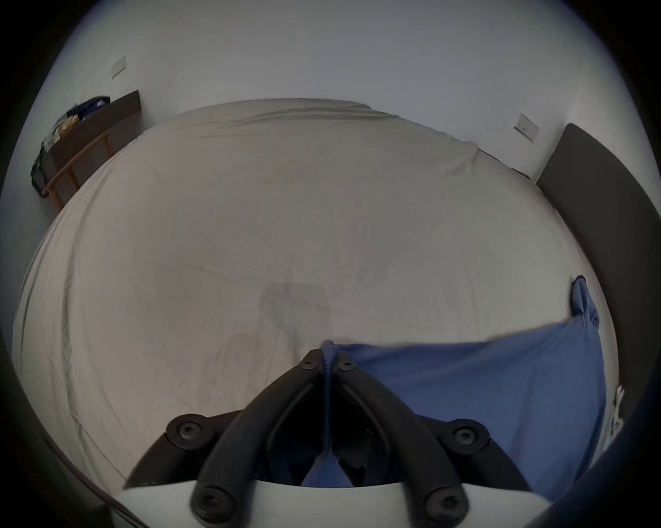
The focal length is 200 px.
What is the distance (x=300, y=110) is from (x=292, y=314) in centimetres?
61.0

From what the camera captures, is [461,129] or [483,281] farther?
[461,129]

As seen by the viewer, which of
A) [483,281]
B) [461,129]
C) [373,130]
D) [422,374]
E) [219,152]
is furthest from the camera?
[461,129]

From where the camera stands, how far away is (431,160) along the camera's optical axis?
0.354 m

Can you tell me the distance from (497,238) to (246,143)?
45.6 cm

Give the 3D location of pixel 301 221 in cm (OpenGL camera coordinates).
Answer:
(-2.9, 4.4, -19.0)

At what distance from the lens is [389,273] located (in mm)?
166

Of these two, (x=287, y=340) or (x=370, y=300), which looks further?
(x=370, y=300)

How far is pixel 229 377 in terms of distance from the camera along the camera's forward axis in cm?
10.4

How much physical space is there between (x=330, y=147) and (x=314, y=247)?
0.233m

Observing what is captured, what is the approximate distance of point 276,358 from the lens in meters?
0.116

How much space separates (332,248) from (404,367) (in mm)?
115

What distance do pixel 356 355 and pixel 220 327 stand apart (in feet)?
0.322

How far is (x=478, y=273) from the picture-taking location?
0.588 ft

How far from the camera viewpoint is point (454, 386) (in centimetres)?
11.5

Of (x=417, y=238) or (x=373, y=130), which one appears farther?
(x=373, y=130)

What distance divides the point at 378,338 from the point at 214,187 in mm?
253

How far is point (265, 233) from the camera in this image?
6.91 inches

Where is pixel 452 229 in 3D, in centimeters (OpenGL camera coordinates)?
(15.4, 4.5, -21.6)

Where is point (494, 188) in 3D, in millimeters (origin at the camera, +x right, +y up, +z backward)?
(410, 193, -353)

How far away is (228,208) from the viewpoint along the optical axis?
19.1 cm

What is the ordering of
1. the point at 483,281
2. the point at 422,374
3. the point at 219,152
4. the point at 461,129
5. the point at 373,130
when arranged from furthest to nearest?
the point at 461,129 > the point at 373,130 > the point at 219,152 > the point at 483,281 > the point at 422,374

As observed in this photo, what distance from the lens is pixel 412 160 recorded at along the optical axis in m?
0.330
